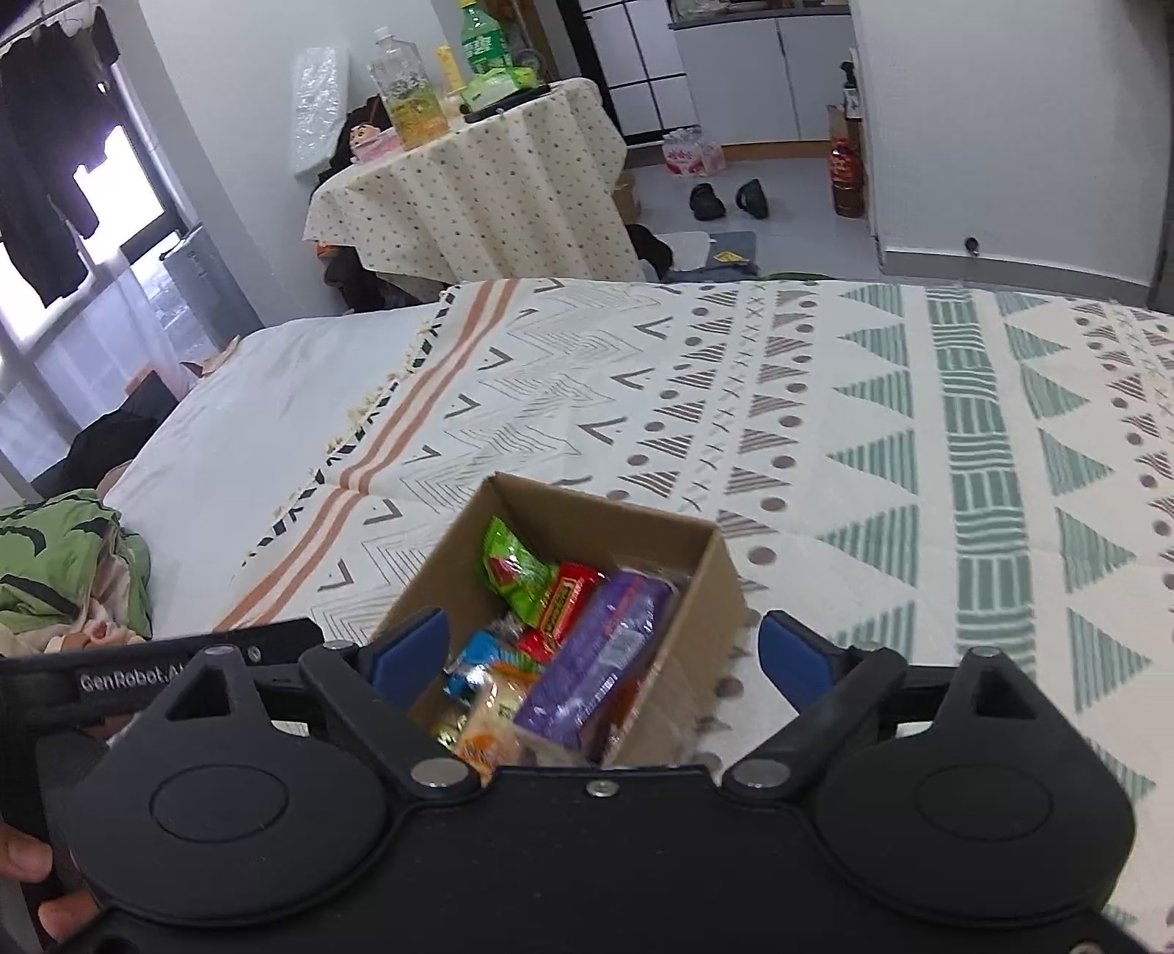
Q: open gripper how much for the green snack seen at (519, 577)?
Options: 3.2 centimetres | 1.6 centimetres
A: 3.2 centimetres
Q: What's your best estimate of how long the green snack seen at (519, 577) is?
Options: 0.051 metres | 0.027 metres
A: 0.051 metres
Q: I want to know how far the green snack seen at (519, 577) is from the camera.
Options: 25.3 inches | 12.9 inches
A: 12.9 inches
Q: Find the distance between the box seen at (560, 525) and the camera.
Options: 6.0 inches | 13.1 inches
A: 13.1 inches
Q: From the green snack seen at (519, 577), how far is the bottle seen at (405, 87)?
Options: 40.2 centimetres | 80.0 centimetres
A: 80.0 centimetres
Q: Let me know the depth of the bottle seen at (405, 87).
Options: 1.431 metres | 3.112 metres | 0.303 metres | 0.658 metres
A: 0.658 metres
